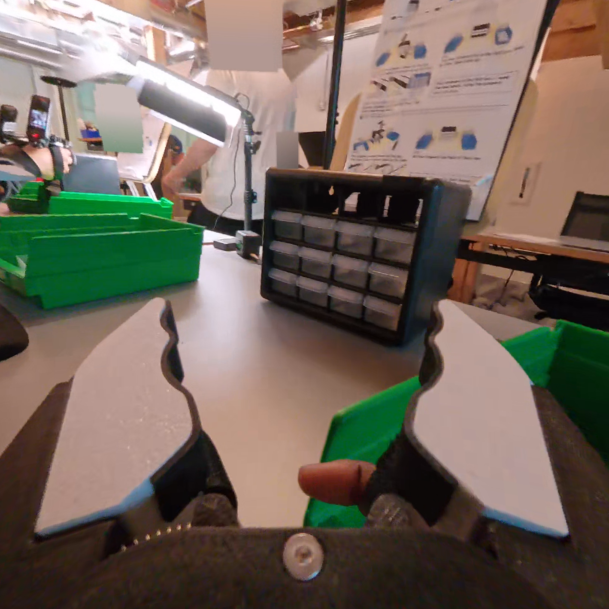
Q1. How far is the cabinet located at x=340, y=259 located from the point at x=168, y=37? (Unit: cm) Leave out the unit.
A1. 630

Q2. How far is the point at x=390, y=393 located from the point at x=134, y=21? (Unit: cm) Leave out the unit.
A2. 594

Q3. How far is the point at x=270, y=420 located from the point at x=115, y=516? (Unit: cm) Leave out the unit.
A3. 25

